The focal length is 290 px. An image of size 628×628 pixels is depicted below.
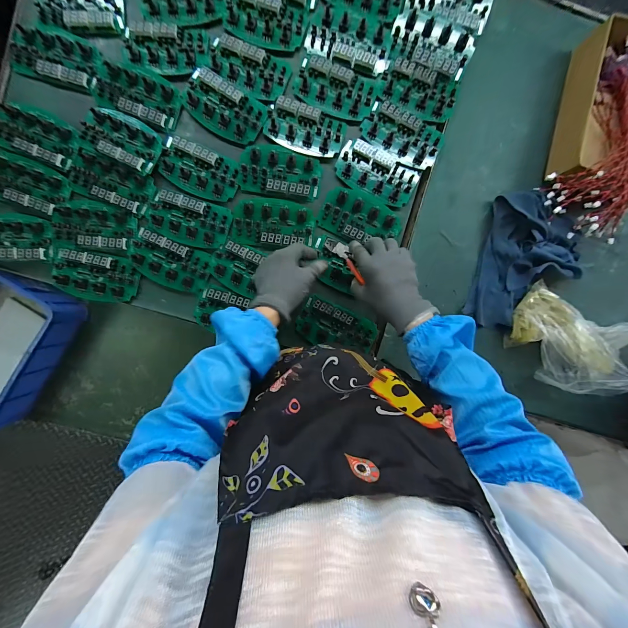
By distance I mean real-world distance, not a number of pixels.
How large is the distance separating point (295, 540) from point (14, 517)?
2.010 metres

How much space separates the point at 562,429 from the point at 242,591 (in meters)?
0.965

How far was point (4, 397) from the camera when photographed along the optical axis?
112.3cm

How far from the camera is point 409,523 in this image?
0.172 m

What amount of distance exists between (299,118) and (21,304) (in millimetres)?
1574

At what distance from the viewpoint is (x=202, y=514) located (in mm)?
208

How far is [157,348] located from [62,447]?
0.640 metres

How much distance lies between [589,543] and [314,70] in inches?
27.59

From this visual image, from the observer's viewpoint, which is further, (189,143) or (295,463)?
(189,143)

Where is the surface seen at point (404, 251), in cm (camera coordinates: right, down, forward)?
(13.7, -9.5, 43.7)

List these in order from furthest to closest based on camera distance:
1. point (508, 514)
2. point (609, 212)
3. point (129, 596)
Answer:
1. point (609, 212)
2. point (508, 514)
3. point (129, 596)

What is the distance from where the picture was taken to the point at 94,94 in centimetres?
51.0

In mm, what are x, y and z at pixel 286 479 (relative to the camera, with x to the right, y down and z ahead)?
(-19, 115, 200)

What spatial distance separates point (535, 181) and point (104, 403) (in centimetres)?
172.4

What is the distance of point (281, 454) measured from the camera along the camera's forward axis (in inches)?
8.33

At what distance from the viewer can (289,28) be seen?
1.645ft

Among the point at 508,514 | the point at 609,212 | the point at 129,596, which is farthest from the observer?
the point at 609,212

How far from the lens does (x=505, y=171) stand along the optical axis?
0.536 meters

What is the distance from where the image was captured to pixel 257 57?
0.503 meters

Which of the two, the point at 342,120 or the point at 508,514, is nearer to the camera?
the point at 508,514

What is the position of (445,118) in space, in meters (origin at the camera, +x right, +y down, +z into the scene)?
(0.231, -0.343, 0.505)

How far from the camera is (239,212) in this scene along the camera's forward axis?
52.1 cm

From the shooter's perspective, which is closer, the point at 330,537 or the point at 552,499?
the point at 330,537
